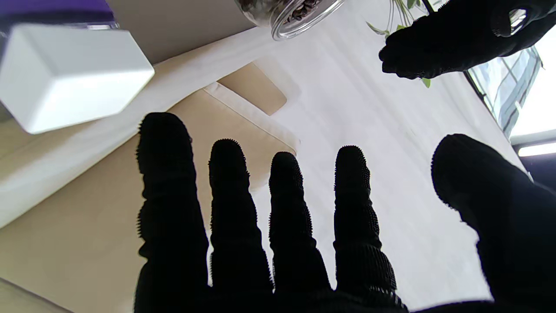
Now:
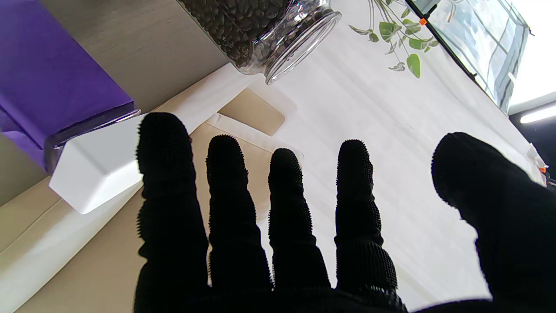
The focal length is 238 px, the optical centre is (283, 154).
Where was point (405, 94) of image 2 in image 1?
[413, 100]
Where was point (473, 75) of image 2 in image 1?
[482, 95]
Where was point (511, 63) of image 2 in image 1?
[519, 92]
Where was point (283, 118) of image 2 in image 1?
[285, 99]
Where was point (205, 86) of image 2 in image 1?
[208, 53]
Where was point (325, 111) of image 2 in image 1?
[330, 102]
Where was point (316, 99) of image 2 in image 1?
[322, 88]
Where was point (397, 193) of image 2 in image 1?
[389, 197]
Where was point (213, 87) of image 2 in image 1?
[216, 55]
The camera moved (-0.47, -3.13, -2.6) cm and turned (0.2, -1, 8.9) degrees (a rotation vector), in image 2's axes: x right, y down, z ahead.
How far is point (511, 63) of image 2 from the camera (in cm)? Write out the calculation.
Same point in image 1: (519, 92)
Lens distortion: small
With the camera's turn undone = (519, 92) rotated by (-0.2, 1, -8.9) degrees = (514, 55)
Disparity in y = 55 - 63 = -8 px, too small to triangulate
Depth ≈ 129.9 cm
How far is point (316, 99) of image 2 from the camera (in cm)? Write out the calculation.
Same point in image 1: (322, 88)
Lens distortion: small
With the camera's turn undone = (322, 88) rotated by (-0.2, 1, -8.9) degrees = (316, 83)
Disparity in y = 83 - 99 = -16 px
Pixels from centre = 83 - 154 = -71 px
Depth = (focal length × move down - pixels from centre × move ahead) / disparity = (238 × (-3.13) - (-71) × (-2.6)) / (-16) = (-744.94 - 184.6) / (-16) = -929.54 / (-16) = 58.1 cm
